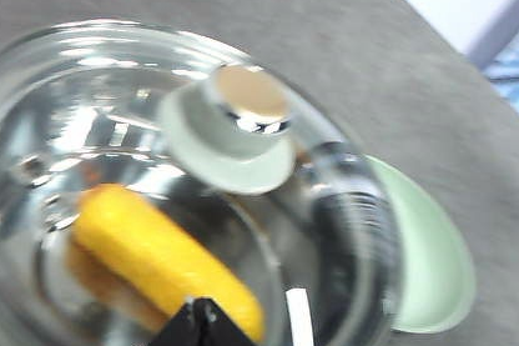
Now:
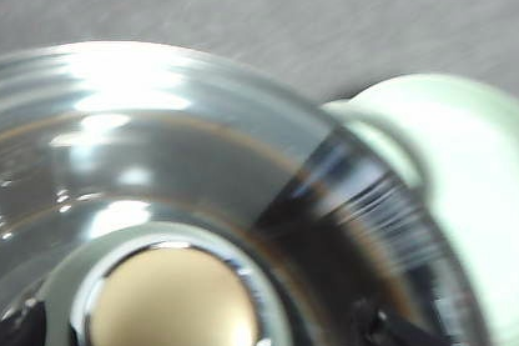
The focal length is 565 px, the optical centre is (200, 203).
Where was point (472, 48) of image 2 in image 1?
[380, 149]
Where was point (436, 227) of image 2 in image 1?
[369, 162]
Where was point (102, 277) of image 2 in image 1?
[223, 71]
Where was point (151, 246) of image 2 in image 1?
[245, 66]
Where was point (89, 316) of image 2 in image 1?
[218, 80]
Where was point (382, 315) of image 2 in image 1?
on the gripper
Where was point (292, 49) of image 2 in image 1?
hidden
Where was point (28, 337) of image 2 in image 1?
on the gripper
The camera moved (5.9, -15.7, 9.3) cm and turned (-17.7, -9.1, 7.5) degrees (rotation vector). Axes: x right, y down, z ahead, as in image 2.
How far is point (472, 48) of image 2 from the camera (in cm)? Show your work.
Match in image 1: (380, 149)
Lens distortion: small
Corrected for the turn = (380, 149) rotated by (17.7, 9.1, -7.5) degrees = (485, -84)
Parallax in y = -84 − 48 = -132 px
Pixels from centre = -84 − 203 = -287 px
Depth = (focal length × move down − pixels from centre × move ahead) ÷ parallax = (565 × (-15.7) − (-287) × 9.3) ÷ (-132) = (-8870.5 − (-2669.1)) ÷ (-132) = -6201.4 ÷ (-132) = 47.0 cm
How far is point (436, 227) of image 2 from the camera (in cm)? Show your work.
Match in image 1: (369, 162)
Lens distortion: small
Corrected for the turn = (369, 162) rotated by (17.7, 9.1, -7.5) degrees = (472, -65)
Parallax in y = -65 − 227 = -292 px
Pixels from centre = -65 − 203 = -268 px
Depth = (focal length × move down − pixels from centre × move ahead) ÷ parallax = (565 × (-15.7) − (-268) × 9.3) ÷ (-292) = (-8870.5 − (-2492.4)) ÷ (-292) = -6378.1 ÷ (-292) = 21.8 cm
